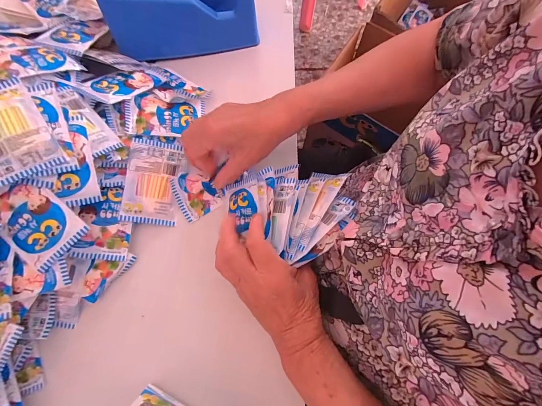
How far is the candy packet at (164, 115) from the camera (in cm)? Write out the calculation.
Edges: (124, 109), (204, 112)
True span ≈ 10.8 cm
Span in pixels = √((204 - 124)² + (112 - 109)²) = 80 px
Focal length ≈ 280 px
Distance = focal length · true span / span in pixels = 280 · 10.8 / 80 = 37.8 cm
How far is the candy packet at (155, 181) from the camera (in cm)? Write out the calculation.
Edges: (160, 142), (146, 223)
True span ≈ 10.4 cm
Span in pixels = √((160 - 146)² + (223 - 142)²) = 82 px
Distance = focal length · true span / span in pixels = 280 · 10.4 / 82 = 35.5 cm
